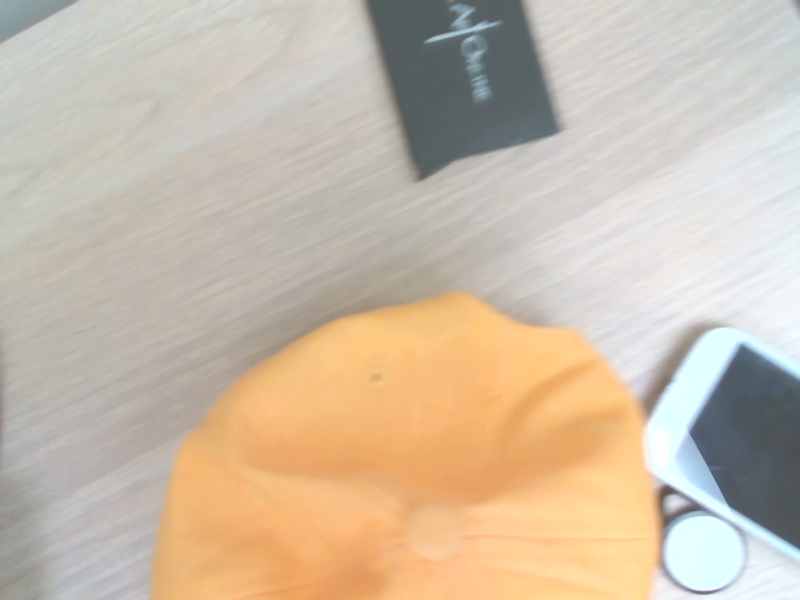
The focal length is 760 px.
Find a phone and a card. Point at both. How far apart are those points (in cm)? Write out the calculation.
Phone: at (738, 443), depth ≈ 29.7 cm
Card: at (460, 76), depth ≈ 29.8 cm
Difference across the image ≈ 17.9 cm
Depth difference = 29.8 - 29.7 = 0.1 cm
Total distance = sqrt(difference across the image^2 + depth difference^2) = sqrt(17.9^2 + 0.1^2) = 17.9 cm
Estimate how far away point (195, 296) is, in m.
0.30
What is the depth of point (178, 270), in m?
0.30
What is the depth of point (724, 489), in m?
0.30
